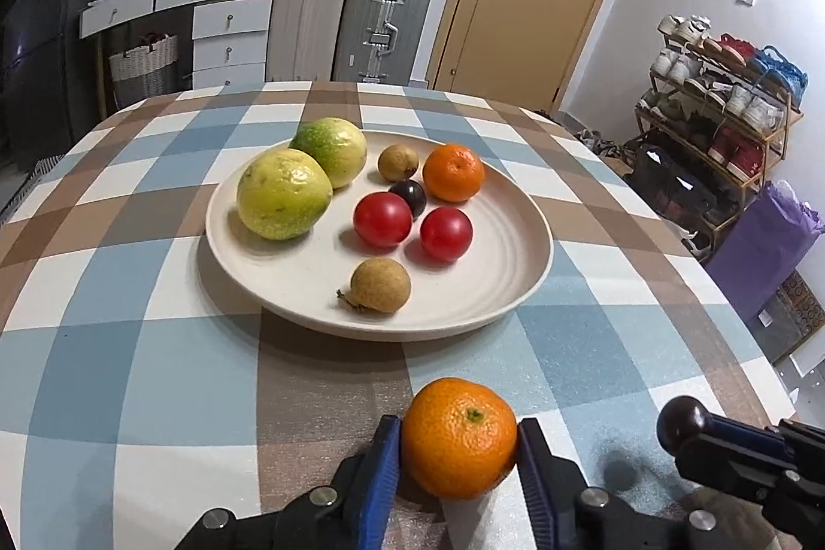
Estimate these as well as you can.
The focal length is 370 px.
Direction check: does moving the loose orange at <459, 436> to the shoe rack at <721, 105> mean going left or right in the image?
Right
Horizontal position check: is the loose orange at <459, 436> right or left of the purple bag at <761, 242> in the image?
Left
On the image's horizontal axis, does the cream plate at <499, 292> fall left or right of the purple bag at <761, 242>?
Left
